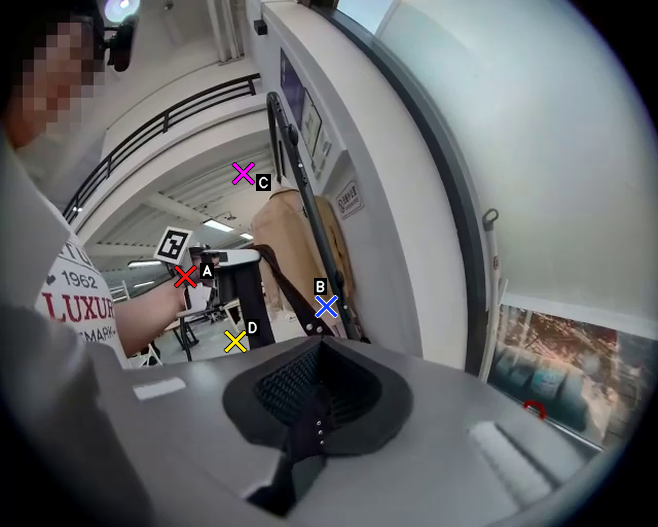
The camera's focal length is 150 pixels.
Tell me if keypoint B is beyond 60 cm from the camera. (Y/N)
Y

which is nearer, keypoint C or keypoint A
keypoint A

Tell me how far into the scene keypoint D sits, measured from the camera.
~293.8 cm

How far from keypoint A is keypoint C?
~275.2 cm

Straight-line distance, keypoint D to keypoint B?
~310.3 cm

